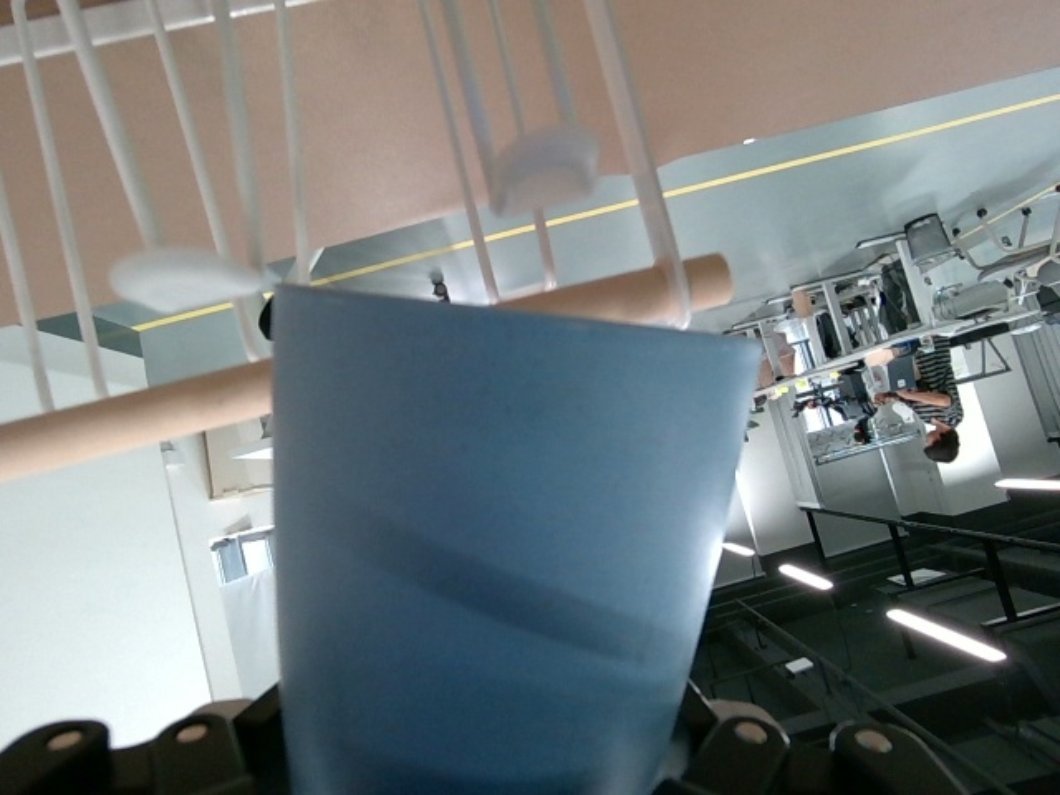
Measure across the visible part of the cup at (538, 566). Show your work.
Physical span ≈ 6.3 cm
Opposite edges: (278, 538), (711, 585)
Span in pixels = sqrt((711 - 278)^2 + (585 - 538)^2) = 436 px
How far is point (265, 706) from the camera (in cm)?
11.3
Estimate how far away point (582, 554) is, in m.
0.080
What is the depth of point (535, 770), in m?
0.087
